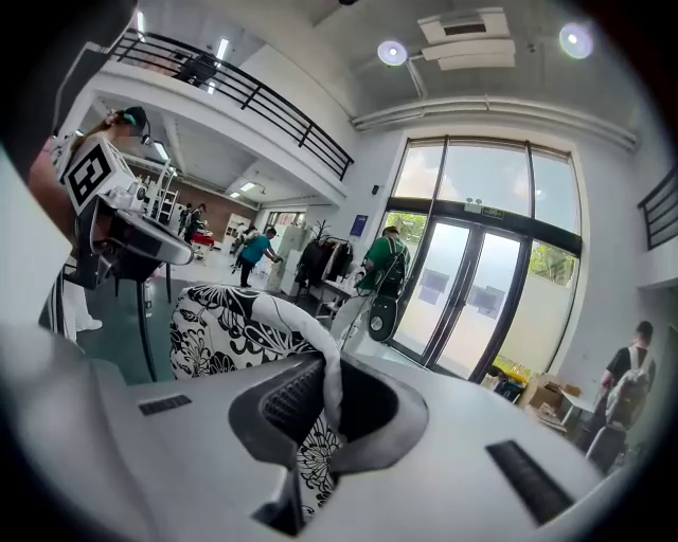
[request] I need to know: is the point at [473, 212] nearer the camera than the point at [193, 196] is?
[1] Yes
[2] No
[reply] [1] Yes
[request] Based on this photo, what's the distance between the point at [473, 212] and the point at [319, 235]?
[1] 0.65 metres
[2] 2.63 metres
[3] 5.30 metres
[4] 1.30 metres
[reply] [2] 2.63 metres
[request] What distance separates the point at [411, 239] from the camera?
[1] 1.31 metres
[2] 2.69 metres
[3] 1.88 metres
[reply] [2] 2.69 metres
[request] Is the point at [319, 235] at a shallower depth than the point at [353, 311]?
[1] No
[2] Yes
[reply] [1] No
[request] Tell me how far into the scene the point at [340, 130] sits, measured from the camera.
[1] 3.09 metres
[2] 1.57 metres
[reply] [1] 3.09 metres
